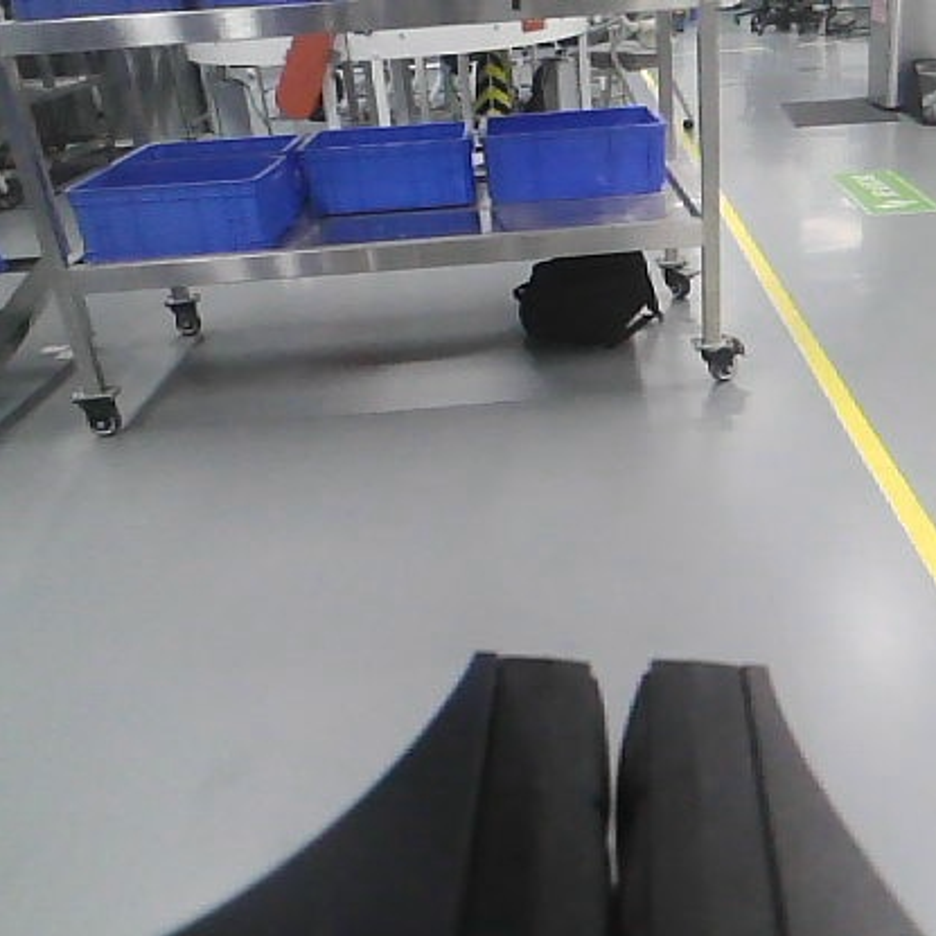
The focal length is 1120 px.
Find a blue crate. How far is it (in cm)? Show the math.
Position in the image: (578, 152)
Endpoints: (488, 160), (664, 148)
Size in pixels = sqrt((664 - 488)^2 + (160 - 148)^2) = 176 px
True size: about 41.8 cm
Distance from the camera = focal length * true size / size in pixels = 1120 * 41.8 / 176 = 266.0 cm
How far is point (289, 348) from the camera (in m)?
2.917
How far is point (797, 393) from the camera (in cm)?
248.4
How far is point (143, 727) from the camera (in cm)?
156.1
